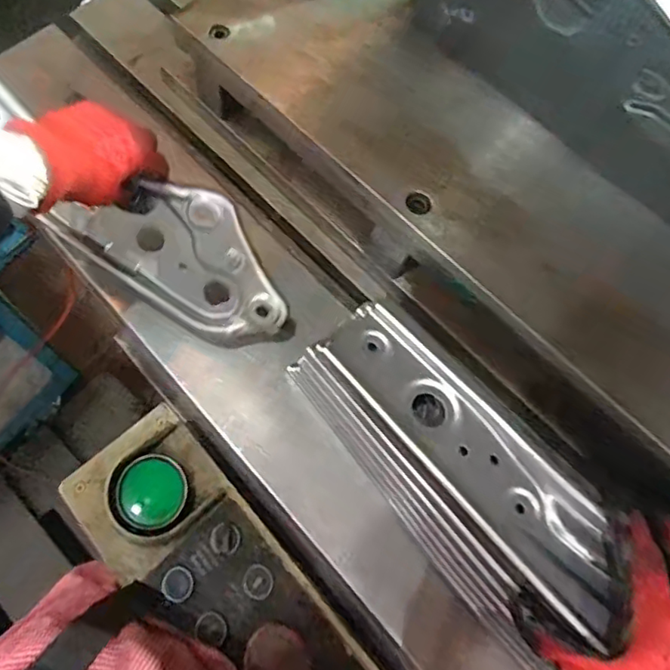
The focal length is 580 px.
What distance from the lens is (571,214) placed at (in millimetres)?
486

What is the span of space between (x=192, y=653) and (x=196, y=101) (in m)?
0.52

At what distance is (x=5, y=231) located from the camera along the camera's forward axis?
2.502 feet

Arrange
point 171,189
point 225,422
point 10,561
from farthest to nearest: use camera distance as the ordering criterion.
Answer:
point 10,561 > point 225,422 > point 171,189

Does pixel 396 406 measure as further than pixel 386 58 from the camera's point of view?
No

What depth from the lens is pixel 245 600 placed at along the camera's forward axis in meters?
0.61

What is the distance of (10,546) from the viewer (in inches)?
52.00

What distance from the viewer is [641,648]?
0.38 meters

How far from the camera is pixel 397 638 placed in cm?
50.9

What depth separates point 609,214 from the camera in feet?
1.58

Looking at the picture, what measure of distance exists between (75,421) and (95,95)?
0.96 meters

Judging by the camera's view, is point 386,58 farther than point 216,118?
No

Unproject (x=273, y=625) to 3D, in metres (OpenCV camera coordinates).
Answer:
(-0.063, 0.267, 0.595)

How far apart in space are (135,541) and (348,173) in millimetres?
426

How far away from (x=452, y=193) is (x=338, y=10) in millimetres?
215

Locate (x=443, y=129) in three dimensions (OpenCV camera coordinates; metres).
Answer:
(0.092, -0.178, 0.496)

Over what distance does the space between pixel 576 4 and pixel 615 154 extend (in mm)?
116

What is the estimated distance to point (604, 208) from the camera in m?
0.48

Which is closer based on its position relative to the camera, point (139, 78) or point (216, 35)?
point (216, 35)

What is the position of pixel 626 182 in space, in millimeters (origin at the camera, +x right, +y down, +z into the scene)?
(222, -121, 470)

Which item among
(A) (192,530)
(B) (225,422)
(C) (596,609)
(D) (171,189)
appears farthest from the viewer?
(A) (192,530)

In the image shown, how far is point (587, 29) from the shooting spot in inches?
16.89

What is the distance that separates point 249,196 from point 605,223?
34.3 centimetres
